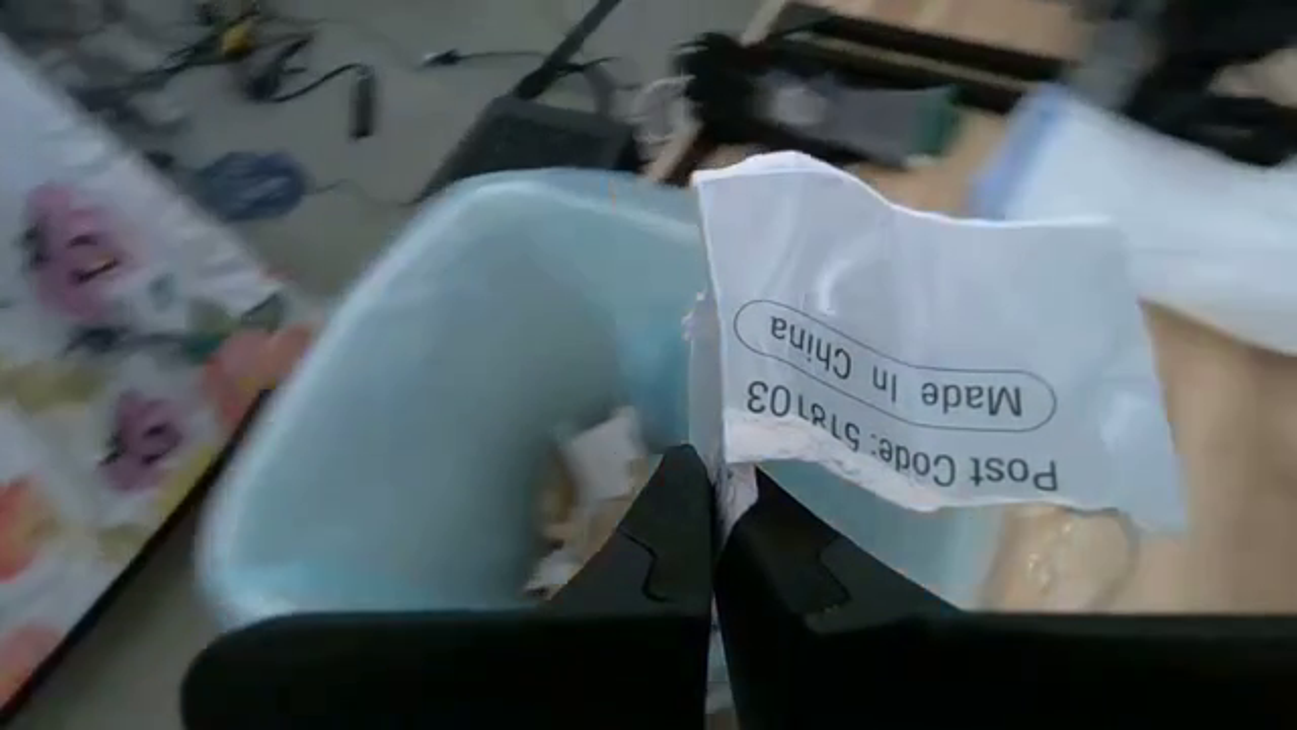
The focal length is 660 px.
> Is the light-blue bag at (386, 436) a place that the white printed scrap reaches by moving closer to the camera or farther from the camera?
farther
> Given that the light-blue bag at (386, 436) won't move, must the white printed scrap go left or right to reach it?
left
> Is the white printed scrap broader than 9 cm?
Nope.
